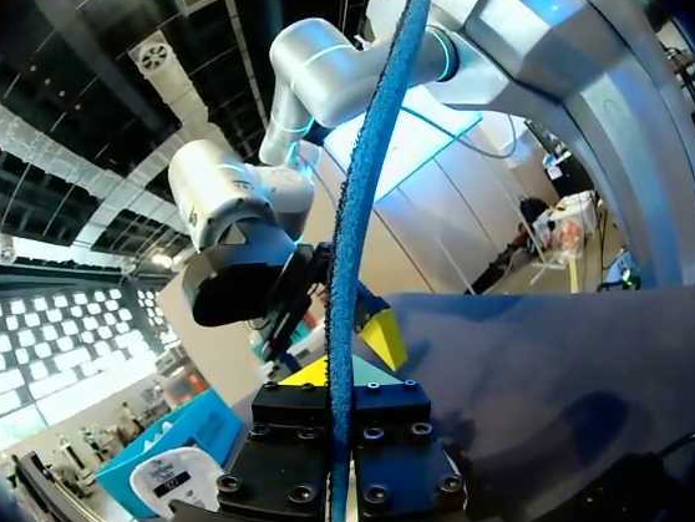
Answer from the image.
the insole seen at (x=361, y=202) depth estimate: 6 cm
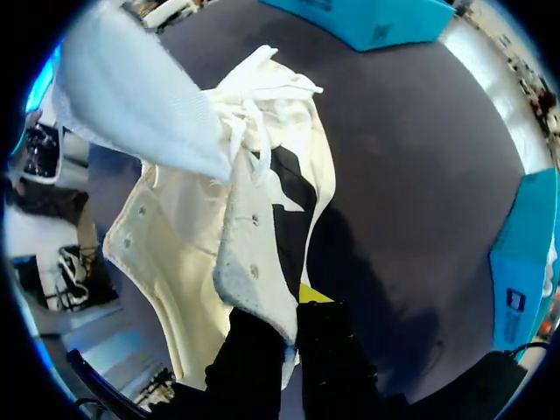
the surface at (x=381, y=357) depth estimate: 19 cm
